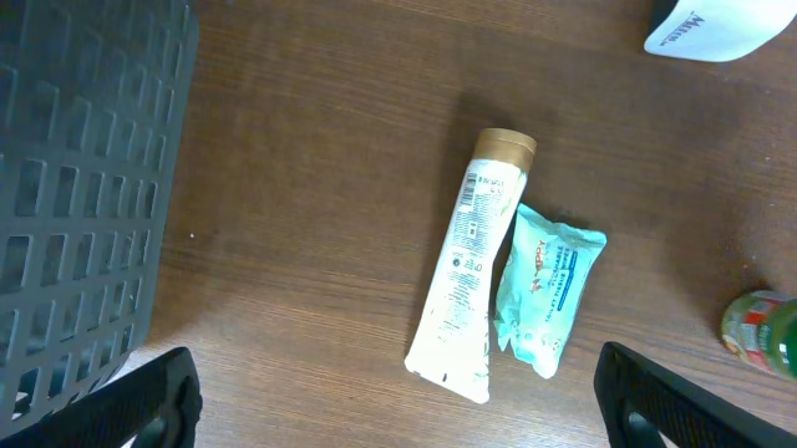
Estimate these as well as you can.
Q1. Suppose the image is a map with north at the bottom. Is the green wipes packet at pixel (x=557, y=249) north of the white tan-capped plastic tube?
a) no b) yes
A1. a

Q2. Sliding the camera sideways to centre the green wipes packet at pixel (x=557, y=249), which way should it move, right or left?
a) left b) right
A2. b

